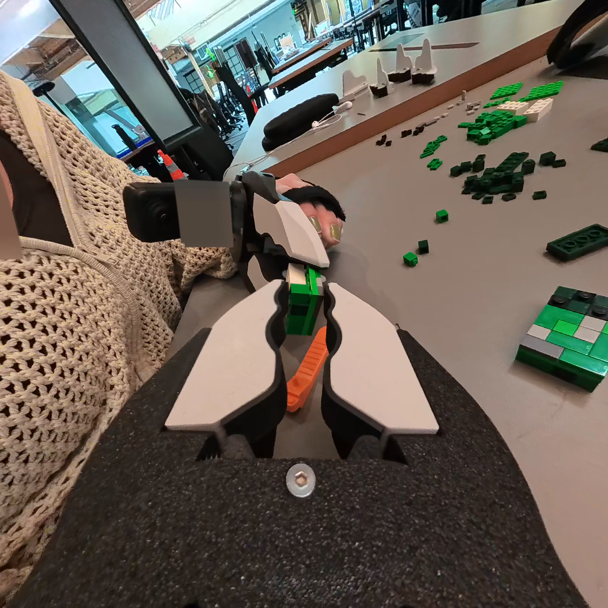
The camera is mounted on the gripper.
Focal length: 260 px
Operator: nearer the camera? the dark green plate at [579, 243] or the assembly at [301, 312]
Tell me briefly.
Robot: The assembly.
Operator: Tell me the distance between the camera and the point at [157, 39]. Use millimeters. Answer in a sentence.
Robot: Its depth is about 4673 mm.
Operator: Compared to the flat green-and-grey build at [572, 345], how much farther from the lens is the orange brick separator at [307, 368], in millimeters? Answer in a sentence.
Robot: Depth difference is 65 mm.
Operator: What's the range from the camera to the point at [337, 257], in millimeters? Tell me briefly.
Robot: About 281 mm from the camera.
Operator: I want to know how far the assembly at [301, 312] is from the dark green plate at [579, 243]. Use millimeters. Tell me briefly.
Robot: Roughly 197 mm.
